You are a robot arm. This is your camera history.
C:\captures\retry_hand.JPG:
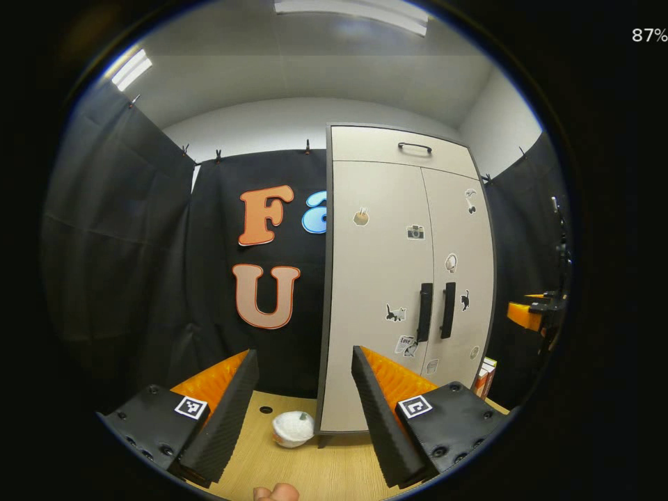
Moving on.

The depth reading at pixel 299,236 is 1011 mm.
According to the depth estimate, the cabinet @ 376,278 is 491 mm from the camera.
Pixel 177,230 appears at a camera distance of 1073 mm.
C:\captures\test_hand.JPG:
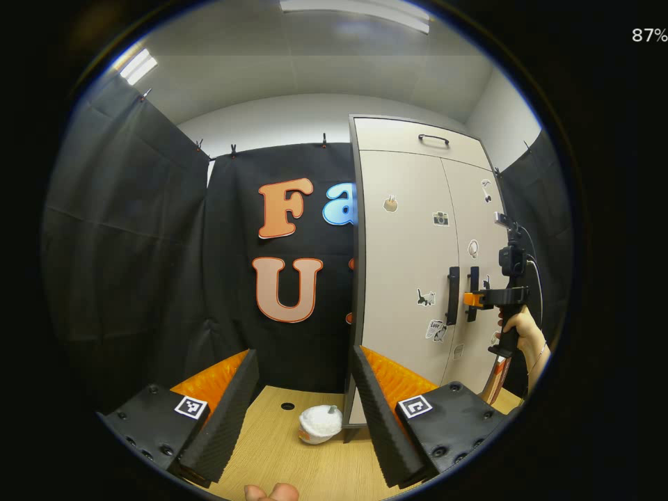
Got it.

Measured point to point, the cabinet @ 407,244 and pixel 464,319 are 278 mm apart.
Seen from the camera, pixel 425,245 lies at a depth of 495 mm.
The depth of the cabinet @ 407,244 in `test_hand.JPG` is 499 mm.
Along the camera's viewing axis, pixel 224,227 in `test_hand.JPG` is 1185 mm out.
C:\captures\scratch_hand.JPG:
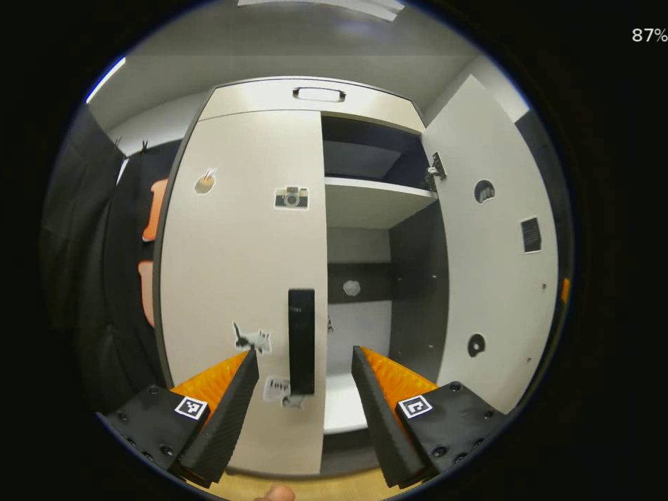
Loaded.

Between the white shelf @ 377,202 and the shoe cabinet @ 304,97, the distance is 287 mm.
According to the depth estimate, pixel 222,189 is 282 mm from the camera.
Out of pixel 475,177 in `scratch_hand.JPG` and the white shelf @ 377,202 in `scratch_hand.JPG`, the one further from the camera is the white shelf @ 377,202 in `scratch_hand.JPG`.
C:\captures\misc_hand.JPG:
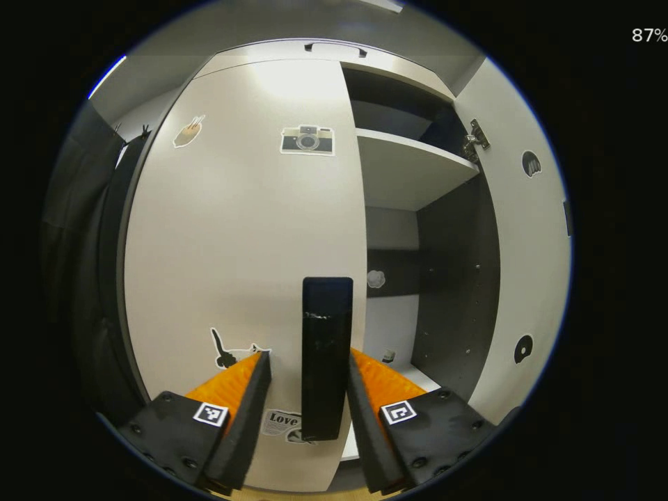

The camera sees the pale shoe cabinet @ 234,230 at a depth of 172 mm.
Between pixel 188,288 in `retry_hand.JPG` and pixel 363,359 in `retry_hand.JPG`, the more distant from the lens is pixel 188,288 in `retry_hand.JPG`.
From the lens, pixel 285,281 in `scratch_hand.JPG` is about 273 mm away.
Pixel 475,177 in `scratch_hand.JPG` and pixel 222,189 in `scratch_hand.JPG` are 399 mm apart.
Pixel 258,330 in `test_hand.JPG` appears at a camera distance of 1050 mm.
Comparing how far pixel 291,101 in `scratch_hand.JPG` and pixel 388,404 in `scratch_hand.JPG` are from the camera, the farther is pixel 291,101 in `scratch_hand.JPG`.
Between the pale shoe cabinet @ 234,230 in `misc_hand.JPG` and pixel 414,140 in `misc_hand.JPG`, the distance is 249 mm.
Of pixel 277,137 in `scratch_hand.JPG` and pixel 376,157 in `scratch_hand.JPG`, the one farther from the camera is pixel 376,157 in `scratch_hand.JPG`.
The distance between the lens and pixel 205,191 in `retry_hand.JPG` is 1200 mm.
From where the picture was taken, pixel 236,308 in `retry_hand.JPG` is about 1019 mm away.
